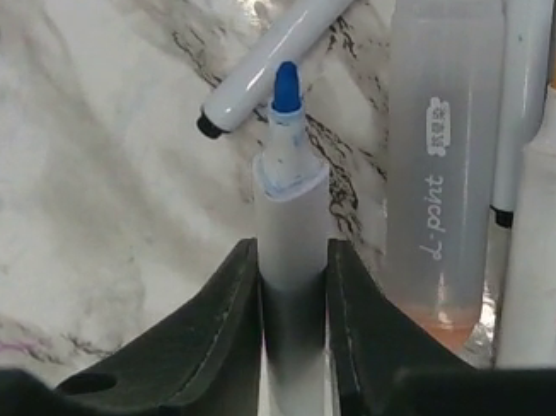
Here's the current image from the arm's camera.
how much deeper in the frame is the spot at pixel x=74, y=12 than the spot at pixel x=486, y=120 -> 31 millimeters, approximately.
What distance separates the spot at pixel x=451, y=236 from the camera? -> I'd estimate 150 millimeters.
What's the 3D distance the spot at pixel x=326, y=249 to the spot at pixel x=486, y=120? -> Best guess: 45 millimeters.
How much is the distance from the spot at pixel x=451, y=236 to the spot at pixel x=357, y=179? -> The distance is about 29 millimeters.
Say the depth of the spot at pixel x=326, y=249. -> Its depth is about 127 millimeters.
